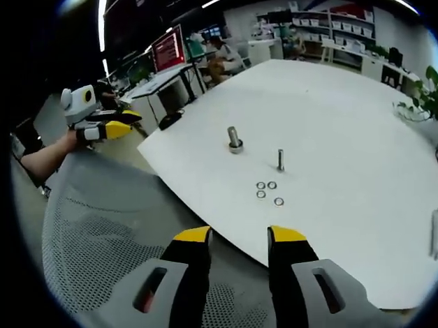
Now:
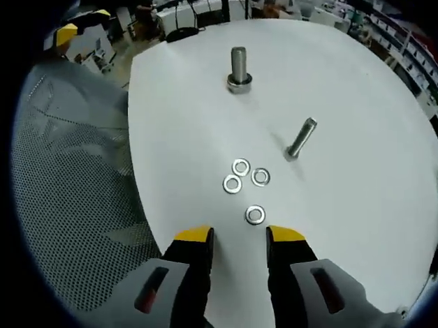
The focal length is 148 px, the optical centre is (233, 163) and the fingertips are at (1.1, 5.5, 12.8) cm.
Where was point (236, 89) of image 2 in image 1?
[237, 151]
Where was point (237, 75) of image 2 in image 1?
[234, 143]
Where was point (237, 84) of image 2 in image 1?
[236, 147]
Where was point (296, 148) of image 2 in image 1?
[281, 165]
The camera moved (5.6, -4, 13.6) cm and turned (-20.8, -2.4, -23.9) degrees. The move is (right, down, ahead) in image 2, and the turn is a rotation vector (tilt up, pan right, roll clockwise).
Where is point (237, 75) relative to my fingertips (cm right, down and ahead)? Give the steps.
In image 1: (234, 143)
Lens distortion: large, but it has little effect on this depth
Without the rotation = (234, 143) rotated by (20.8, 2.4, 23.9) degrees = (262, 88)
Parallax in x = 262 - 237 = 25 px
Pixels from centre = 262 - 233 = 29 px
Depth = (focal length * move right - pixels from centre * move ahead) / parallax = (148 * 5.6 - 29 * 13.6) / 25 = (828.8 - 394.4) / 25 = 434.4 / 25 = 17.4 cm
Right of the camera: about 0.6 cm
Down from the camera: about -11.8 cm
From the fingertips = (right, down, depth) - fingertips = (0.6, -11.8, 17.4) - (1.1, 5.5, 12.8) = (-0.5, -17.3, 4.6) cm
If I closed now, would that point be between the fingertips? no
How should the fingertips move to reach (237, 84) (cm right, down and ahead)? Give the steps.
In image 1: (236, 147)
Lens distortion: small
Without the rotation = (236, 147) rotated by (20.8, 2.4, 23.9) degrees = (262, 94)
Parallax in x = 262 - 237 = 25 px
Pixels from centre = 262 - 233 = 29 px
Depth = (focal length * move right - pixels from centre * move ahead) / parallax = (148 * 5.6 - 29 * 13.6) / 25 = (828.8 - 394.4) / 25 = 434.4 / 25 = 17.4 cm
Right of the camera: about 0.6 cm
Down from the camera: about -10.4 cm
From the fingertips = (right, down, depth) - fingertips = (0.6, -10.4, 17.4) - (1.1, 5.5, 12.8) = (-0.5, -15.9, 4.6) cm
If I closed now, would that point be between the fingertips? no
